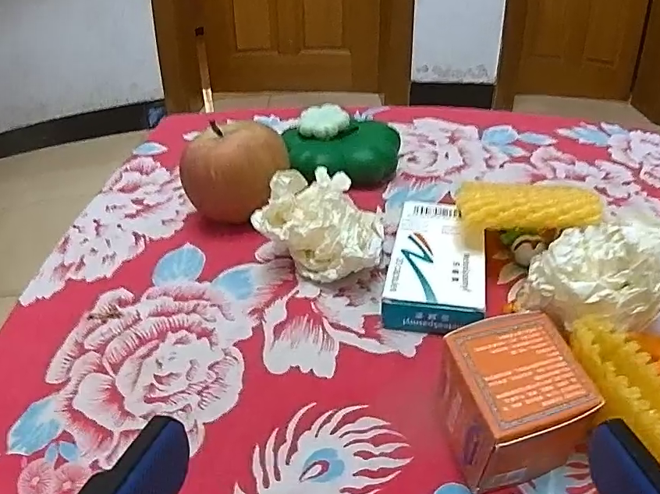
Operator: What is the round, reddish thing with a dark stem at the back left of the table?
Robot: An apple
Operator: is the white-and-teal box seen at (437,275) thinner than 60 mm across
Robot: Yes
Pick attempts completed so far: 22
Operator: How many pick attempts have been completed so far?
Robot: 22 pick attempts
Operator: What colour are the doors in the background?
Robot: Brown
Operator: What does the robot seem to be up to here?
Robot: It seems to be getting ready to pick up or sort the objects on the table, though nothing is in its grip yet.
